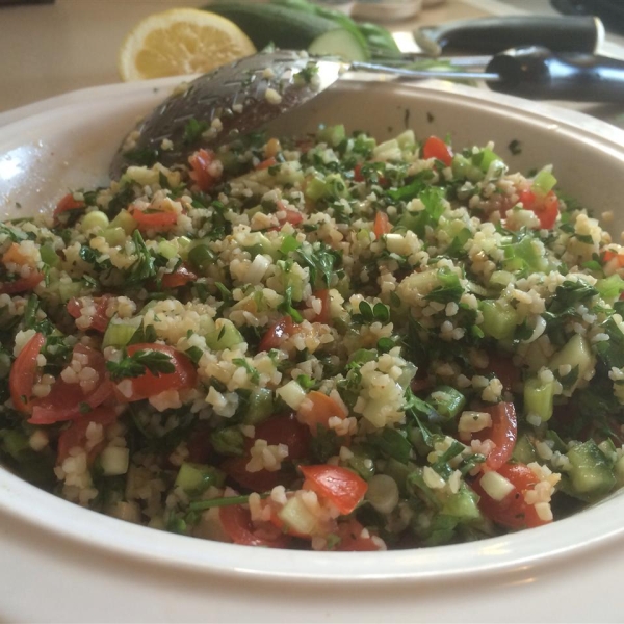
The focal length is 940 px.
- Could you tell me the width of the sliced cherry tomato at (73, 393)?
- 0.5 in.
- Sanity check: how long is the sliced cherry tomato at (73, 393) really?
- 1.1 in.
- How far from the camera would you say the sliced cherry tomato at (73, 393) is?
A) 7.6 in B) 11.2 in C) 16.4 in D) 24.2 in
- B)
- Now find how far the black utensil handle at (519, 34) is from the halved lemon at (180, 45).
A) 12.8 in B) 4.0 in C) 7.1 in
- C)
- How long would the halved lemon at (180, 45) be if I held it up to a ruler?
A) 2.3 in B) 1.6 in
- A)
